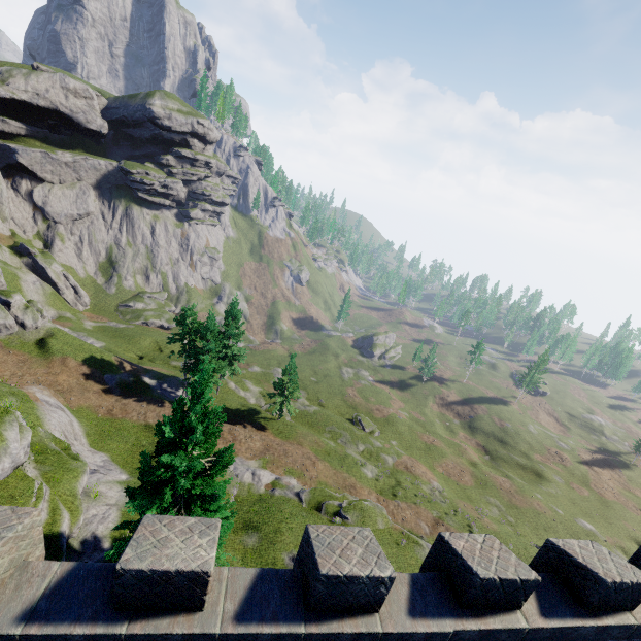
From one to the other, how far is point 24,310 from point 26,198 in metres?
38.3

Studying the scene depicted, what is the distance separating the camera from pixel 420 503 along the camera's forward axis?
3902 centimetres

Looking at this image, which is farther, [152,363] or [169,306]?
[169,306]

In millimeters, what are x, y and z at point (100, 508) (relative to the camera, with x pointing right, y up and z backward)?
(-14107, -12077, -21122)

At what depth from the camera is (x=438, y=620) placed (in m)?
5.93

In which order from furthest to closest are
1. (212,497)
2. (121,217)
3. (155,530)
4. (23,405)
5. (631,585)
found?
(121,217), (23,405), (212,497), (631,585), (155,530)

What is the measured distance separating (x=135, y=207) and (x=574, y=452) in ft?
347

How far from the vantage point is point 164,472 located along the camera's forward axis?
1376 centimetres

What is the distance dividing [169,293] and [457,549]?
257ft

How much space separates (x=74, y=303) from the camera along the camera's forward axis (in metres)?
58.9

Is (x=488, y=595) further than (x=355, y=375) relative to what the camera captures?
No

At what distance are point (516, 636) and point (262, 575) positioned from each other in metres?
4.96

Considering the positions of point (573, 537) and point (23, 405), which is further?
point (573, 537)

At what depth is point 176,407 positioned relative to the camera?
12693 millimetres

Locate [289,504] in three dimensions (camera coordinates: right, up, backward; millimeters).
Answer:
(-2715, -15899, -28479)

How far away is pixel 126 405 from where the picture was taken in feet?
119

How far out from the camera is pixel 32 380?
33.2 metres

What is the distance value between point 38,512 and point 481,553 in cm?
816

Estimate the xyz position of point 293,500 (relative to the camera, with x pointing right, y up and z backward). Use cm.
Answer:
(-245, -1617, -2964)

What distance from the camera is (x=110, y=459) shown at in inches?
1139

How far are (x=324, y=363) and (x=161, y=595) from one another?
7205cm

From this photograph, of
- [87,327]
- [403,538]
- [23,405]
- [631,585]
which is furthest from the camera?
[87,327]

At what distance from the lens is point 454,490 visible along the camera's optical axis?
4749cm
